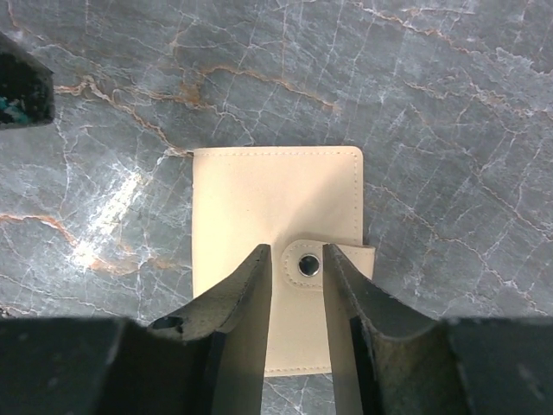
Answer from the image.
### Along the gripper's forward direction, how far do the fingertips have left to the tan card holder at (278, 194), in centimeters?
3.7cm more.

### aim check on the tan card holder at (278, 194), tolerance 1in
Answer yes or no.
Yes

